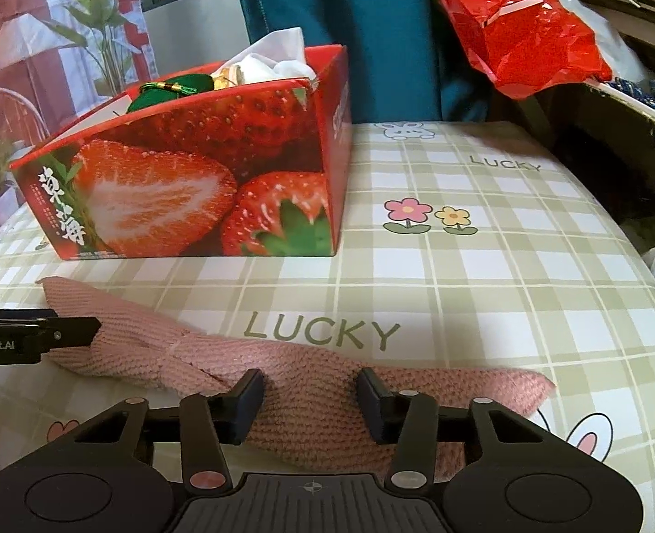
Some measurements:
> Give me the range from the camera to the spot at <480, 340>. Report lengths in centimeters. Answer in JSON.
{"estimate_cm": 18.5}
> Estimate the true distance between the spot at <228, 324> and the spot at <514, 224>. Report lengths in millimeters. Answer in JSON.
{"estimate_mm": 246}
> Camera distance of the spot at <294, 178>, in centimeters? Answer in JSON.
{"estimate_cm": 20.9}
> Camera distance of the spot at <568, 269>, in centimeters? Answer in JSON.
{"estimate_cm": 21.9}
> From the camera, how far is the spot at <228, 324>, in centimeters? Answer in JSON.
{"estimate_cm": 21.4}
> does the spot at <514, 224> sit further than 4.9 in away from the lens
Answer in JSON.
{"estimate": true}
